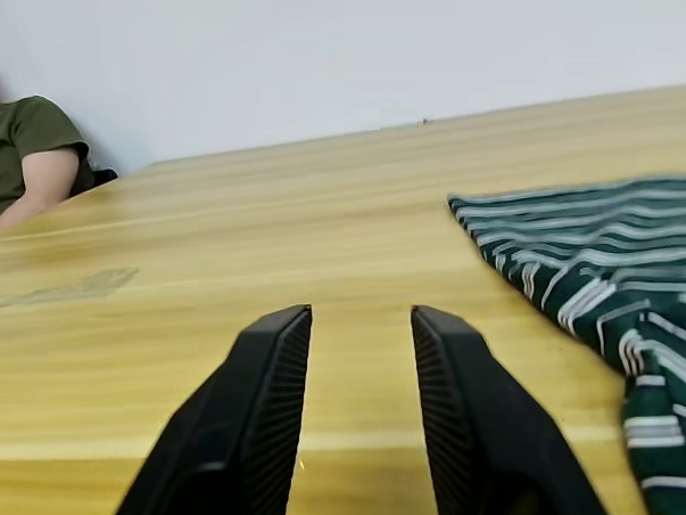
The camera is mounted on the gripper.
depth reading for the point at (331, 235) (cm): 33.6
depth reading for the point at (123, 278) (cm): 32.3
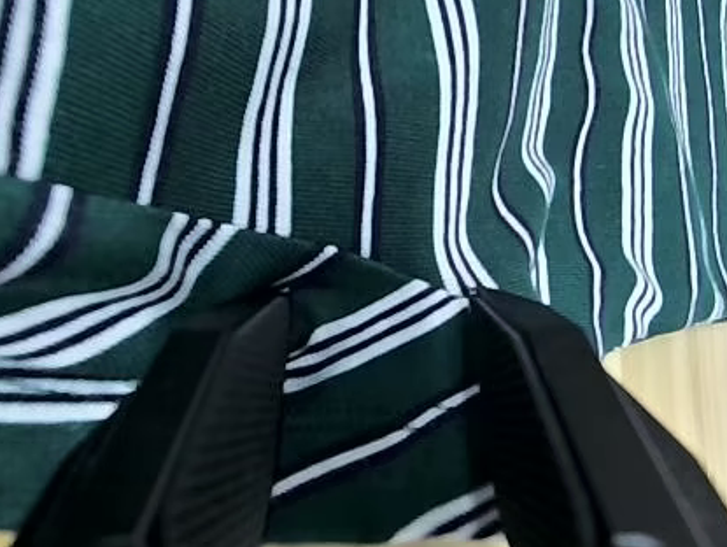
depth reading for the point at (619, 60) (cm): 14.7
depth reading for the point at (598, 132) (cm): 14.1
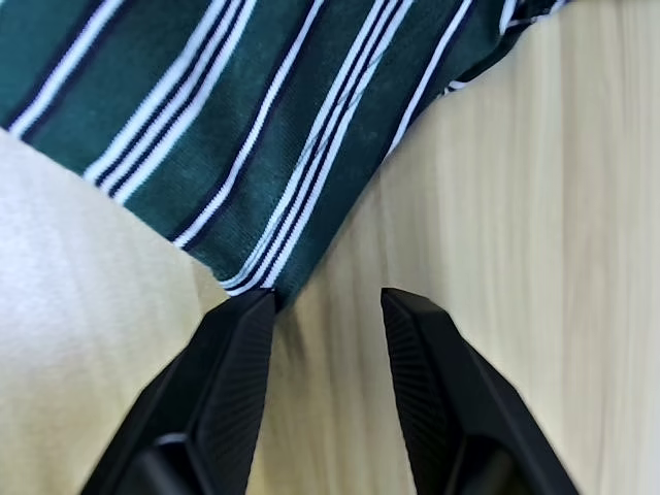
depth reading for the point at (633, 168) (cm): 14.3
depth reading for the point at (170, 70) (cm): 8.0
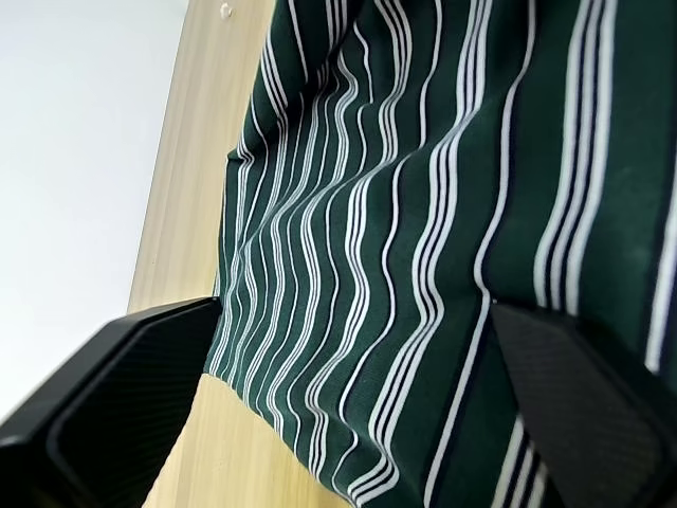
depth reading for the point at (343, 333) (cm): 14.3
depth reading for the point at (34, 70) (cm): 54.2
